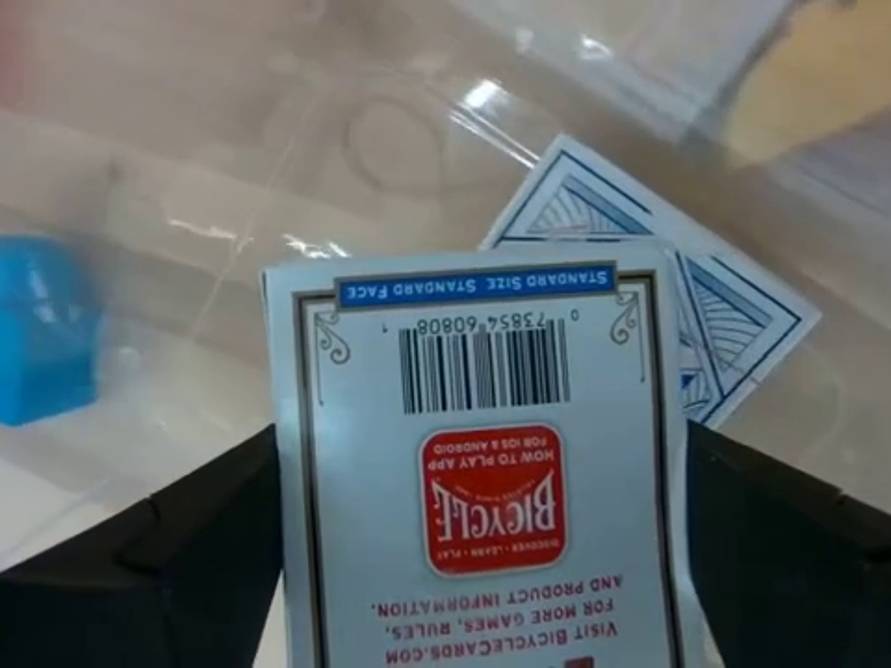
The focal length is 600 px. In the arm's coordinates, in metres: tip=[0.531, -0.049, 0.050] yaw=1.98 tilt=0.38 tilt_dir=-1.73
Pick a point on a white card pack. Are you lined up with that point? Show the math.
White card pack: at (479, 485)
Where the gripper would land: (472, 444)
Error right in the picture ≈ 0.007 m
Error up in the picture ≈ 0.000 m
Picture right, in the arm's axes = (cos(yaw), sin(yaw)) = (cos(1.98), sin(1.98)) = (-0.398, 0.917)
Picture up, in the arm's axes = (-sin(yaw), cos(yaw)) = (-0.917, -0.398)
Move = error right × picture right + error up × picture up = 0.007 × (-0.398, 0.917) + 0.000 × (-0.917, -0.398) = (-0.003, 0.006) m
New position = tip + move = (0.531, -0.049) + (-0.003, 0.006) = (0.528, -0.043) m
Distance to move = √((-0.003)² + 0.006²) = 0.007 m
Lined up (within 0.02 m)? 0.007 < 0.02, so yes
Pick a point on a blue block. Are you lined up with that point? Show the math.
Blue block: at (19, 353)
Where the gripper would land: (472, 444)
Error right in the picture ≈ -0.148 m
Error up in the picture ≈ 0.004 m
Picture right, in the arm's axes = (cos(yaw), sin(yaw)) = (cos(1.98), sin(1.98)) = (-0.398, 0.917)
Picture up, in the arm's axes = (-sin(yaw), cos(yaw)) = (-0.917, -0.398)
Move = error right × picture right + error up × picture up = -0.148 × (-0.398, 0.917) + 0.004 × (-0.917, -0.398) = (0.055, -0.137) m
New position = tip + move = (0.531, -0.049) + (0.055, -0.137) = (0.586, -0.186) m
Distance to move = √(0.055² + (-0.137)²) = 0.148 m
Lined up (within 0.02 m)? 0.148 ≥ 0.02, so no
